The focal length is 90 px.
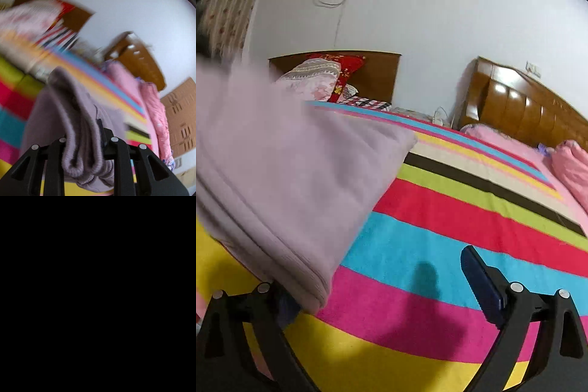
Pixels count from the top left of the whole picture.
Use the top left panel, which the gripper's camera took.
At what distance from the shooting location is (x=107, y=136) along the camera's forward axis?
8.8cm

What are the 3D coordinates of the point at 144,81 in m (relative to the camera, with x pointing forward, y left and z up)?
(1.778, -0.982, 0.347)

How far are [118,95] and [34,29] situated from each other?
87.9 cm

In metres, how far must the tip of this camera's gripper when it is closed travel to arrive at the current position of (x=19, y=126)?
0.160

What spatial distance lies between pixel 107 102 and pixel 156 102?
1.152 m

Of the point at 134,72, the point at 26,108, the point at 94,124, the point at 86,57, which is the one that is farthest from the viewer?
the point at 134,72

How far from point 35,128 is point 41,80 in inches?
6.02

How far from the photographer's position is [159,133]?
0.997 m

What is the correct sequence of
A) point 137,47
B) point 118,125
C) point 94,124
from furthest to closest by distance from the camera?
point 137,47, point 118,125, point 94,124

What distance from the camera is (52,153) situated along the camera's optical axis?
59 millimetres

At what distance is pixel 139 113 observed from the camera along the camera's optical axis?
608mm

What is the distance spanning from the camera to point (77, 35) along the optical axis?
121.0cm

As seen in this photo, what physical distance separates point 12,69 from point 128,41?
5.048 ft

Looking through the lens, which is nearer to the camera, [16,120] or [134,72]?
[16,120]

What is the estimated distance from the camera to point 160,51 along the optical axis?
1.417 m

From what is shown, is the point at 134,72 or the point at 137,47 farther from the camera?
the point at 134,72

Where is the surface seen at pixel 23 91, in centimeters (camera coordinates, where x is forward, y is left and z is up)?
(18.6, 19.4, 1.7)

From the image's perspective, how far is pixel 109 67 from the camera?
1280 millimetres

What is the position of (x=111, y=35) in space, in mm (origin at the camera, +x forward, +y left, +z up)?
(1251, -232, 1010)

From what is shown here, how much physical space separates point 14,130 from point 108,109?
0.334 metres

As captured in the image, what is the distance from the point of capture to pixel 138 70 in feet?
5.238

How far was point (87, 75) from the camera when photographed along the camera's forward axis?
42.5 centimetres

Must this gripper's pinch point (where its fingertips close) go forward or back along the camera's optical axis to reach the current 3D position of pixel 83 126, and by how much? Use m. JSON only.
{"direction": "back", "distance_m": 0.035}

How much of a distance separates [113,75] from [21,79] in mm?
1070

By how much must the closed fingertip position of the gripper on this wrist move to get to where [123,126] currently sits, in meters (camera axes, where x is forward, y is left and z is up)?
(0.251, -0.125, -0.086)

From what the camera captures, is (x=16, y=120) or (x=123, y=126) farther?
(x=123, y=126)

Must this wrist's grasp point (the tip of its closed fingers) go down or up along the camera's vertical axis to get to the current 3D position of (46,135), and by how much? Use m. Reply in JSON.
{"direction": "down", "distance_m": 0.045}
